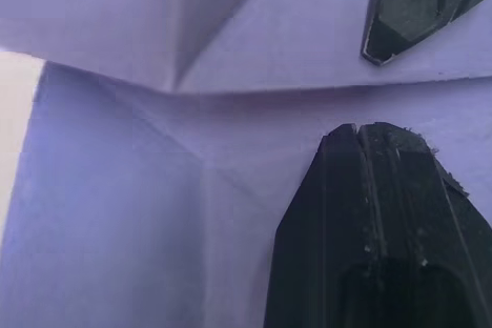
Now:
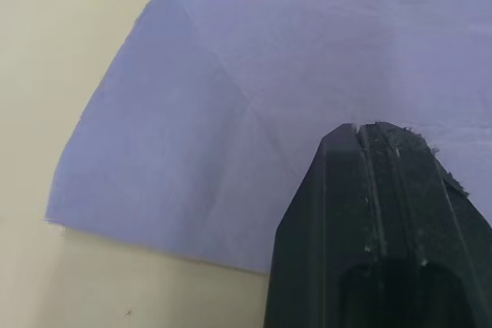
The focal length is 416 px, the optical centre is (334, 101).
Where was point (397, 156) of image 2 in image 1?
on the gripper
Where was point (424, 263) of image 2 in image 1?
on the gripper
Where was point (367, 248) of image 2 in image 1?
on the gripper
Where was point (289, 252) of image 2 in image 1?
on the gripper
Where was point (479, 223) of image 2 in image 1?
on the gripper
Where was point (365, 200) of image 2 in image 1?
on the gripper
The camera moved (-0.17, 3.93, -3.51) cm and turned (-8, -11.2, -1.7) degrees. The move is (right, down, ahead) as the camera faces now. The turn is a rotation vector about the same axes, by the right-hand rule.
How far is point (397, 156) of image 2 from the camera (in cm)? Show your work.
Same point in image 1: it moves with the camera, so can't triangulate
Depth by eye ≈ 7.1 cm
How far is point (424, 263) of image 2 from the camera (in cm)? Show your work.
Same point in image 1: it moves with the camera, so can't triangulate
Depth by eye ≈ 5.5 cm
